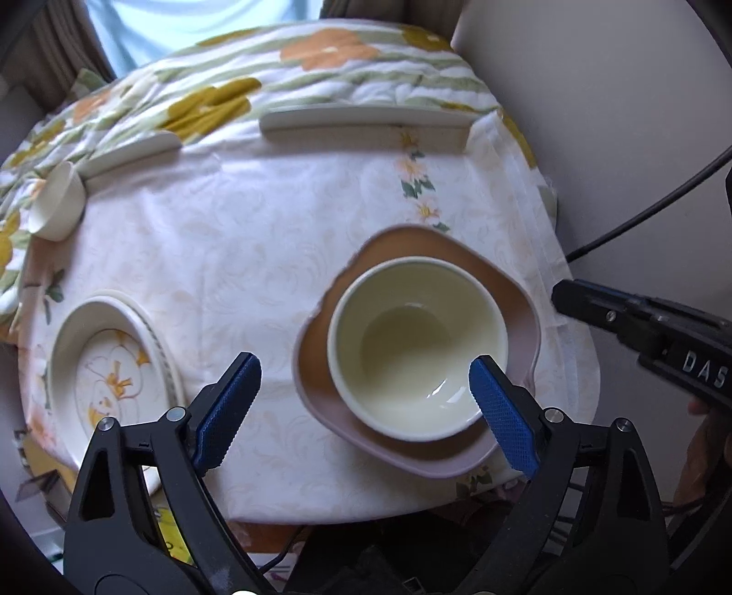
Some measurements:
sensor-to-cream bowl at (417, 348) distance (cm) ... 18.7
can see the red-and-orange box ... Nope.
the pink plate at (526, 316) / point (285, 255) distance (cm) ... 19.7
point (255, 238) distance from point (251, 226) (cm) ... 1.4
